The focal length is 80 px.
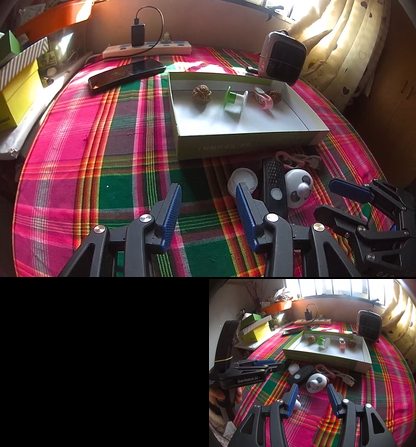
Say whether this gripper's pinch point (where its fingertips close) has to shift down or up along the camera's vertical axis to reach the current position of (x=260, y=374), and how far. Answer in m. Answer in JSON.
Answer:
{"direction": "up", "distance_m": 0.023}

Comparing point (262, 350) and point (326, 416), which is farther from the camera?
point (262, 350)

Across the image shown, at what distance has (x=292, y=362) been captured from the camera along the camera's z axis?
23.2cm

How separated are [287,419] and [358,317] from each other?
1.353ft

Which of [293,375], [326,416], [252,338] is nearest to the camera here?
[326,416]

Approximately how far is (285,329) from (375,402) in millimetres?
585

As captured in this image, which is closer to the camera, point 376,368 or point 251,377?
point 251,377

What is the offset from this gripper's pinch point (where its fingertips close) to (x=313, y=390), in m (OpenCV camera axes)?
(0.003, 0.010, 0.018)

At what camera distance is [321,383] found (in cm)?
14.6

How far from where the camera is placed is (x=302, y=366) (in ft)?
0.706

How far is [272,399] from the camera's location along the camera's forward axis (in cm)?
15.4

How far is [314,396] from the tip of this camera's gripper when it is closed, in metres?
0.034

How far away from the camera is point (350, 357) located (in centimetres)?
21.7

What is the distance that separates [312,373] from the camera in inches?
6.87

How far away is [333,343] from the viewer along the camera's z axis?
0.278 m

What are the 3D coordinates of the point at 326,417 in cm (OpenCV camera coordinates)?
(2.6, 9.2, 11.9)

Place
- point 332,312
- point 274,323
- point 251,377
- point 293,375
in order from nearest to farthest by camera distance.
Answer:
point 251,377 → point 293,375 → point 332,312 → point 274,323

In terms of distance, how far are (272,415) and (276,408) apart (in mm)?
11

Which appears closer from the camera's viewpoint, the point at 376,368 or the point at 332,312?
the point at 376,368

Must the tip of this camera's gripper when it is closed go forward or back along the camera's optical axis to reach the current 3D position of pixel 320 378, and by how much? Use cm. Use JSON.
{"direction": "forward", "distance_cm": 2.3}

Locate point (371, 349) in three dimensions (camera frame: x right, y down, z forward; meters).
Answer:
(0.227, -0.063, 0.239)

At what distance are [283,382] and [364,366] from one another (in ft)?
0.644

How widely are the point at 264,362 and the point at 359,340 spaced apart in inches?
12.45

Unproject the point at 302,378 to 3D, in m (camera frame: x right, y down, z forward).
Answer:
(-0.019, 0.026, 0.161)

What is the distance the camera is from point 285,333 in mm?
388

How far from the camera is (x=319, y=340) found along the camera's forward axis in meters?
0.256

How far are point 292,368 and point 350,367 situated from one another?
5.50 inches
